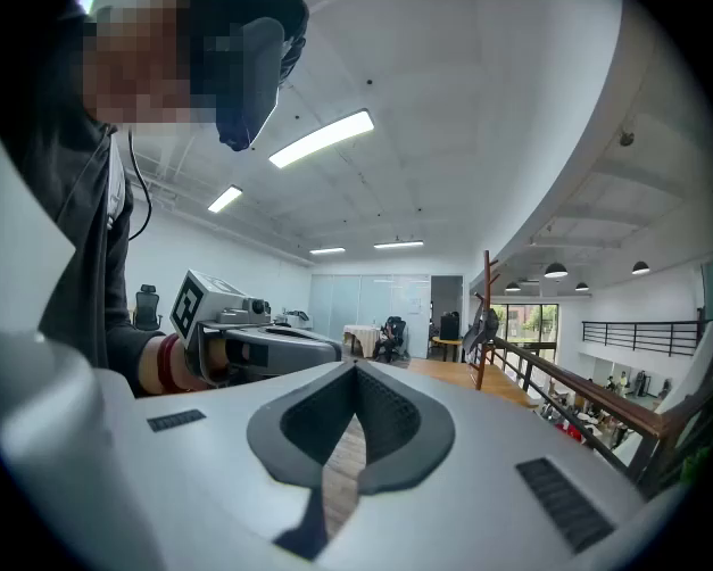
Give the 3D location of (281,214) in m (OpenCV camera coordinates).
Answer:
(-2.056, -1.936, 4.288)

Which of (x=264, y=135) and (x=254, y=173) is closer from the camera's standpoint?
(x=264, y=135)

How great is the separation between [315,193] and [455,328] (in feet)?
13.203

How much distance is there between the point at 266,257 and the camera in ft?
16.114

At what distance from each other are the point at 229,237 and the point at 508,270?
8.929m

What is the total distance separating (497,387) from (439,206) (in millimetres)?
3587

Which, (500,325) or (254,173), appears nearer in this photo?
(254,173)

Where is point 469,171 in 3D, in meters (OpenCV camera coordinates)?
(1.913, -1.936, 2.278)

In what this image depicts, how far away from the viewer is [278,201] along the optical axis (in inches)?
145.77

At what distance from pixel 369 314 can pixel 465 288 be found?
280.5 cm

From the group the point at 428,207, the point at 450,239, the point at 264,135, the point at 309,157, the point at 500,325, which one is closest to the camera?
the point at 264,135

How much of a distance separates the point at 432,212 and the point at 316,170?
272.1cm

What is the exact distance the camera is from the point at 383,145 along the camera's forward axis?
209.4 centimetres

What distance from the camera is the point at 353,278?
5551mm

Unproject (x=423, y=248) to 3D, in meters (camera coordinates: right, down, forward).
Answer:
(1.975, -1.086, 4.809)

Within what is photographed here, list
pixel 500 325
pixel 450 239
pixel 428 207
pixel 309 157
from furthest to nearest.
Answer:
pixel 500 325
pixel 450 239
pixel 428 207
pixel 309 157

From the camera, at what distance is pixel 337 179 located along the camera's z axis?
9.652 ft

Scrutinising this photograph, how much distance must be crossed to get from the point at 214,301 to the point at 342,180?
3.468 meters

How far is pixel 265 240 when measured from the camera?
4432 mm

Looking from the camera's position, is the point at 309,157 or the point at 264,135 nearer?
the point at 264,135

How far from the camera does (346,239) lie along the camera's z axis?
572.6cm

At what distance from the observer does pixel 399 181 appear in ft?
9.383

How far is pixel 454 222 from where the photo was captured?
391.1cm
